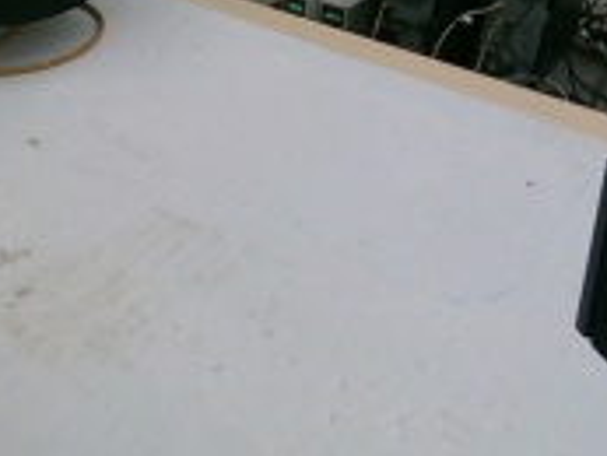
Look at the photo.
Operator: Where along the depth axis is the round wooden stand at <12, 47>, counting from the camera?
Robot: That's 59.4 cm.
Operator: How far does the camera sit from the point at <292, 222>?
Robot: 44.8 cm, roughly.
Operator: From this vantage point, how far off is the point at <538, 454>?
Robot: Roughly 34.8 cm.
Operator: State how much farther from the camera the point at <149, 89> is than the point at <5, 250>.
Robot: 15.0 cm, approximately.
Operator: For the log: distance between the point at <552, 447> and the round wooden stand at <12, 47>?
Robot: Approximately 48.0 cm.
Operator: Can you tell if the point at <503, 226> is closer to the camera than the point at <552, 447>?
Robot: no
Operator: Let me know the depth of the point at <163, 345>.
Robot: Looks like 36.6 cm.
